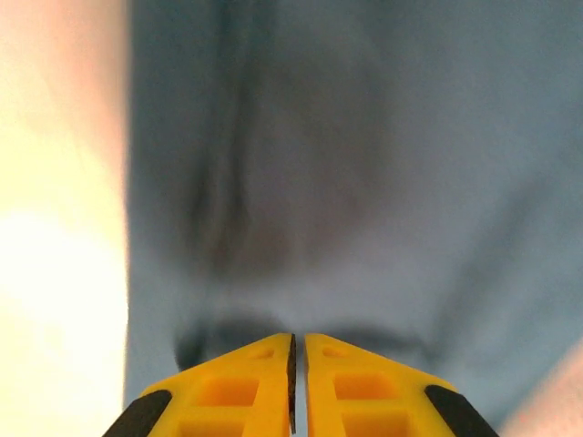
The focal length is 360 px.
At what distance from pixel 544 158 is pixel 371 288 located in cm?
7.8

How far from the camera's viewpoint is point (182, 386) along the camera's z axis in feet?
0.212

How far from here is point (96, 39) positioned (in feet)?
0.225

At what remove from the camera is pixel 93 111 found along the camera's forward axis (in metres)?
0.074

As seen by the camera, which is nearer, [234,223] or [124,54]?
[124,54]

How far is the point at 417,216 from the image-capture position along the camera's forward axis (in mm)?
120

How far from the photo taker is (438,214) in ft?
0.404

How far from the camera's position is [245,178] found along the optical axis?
0.093 m

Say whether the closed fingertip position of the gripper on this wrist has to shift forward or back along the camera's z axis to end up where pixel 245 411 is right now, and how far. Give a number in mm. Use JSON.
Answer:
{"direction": "back", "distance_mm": 35}

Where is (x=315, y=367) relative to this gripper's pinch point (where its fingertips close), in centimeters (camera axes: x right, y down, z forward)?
(0.3, -0.5, -2.3)

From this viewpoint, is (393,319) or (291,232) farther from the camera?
(393,319)

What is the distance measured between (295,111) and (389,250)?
0.061 metres

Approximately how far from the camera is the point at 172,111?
3.13 inches

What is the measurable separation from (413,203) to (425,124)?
0.026 metres

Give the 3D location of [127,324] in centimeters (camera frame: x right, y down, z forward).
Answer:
(-4.7, 3.1, 10.3)

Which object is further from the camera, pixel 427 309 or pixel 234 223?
pixel 427 309

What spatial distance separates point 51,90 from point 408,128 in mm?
87

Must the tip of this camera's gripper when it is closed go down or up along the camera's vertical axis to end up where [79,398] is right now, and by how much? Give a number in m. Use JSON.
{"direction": "down", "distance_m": 0.021}

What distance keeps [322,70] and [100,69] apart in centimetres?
4.8

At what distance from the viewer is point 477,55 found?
3.84 inches

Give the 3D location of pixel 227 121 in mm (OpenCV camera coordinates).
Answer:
(-15, -23, 84)

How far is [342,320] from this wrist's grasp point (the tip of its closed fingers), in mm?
44

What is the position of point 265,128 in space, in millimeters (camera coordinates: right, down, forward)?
(-7, -22, 88)

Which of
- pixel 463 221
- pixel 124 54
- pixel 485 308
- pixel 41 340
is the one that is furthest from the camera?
pixel 485 308

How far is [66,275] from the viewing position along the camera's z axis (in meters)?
0.090

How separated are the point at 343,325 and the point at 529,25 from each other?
0.112 metres

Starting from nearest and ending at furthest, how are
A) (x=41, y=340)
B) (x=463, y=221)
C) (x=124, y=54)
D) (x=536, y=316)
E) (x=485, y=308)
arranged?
(x=124, y=54)
(x=41, y=340)
(x=463, y=221)
(x=485, y=308)
(x=536, y=316)
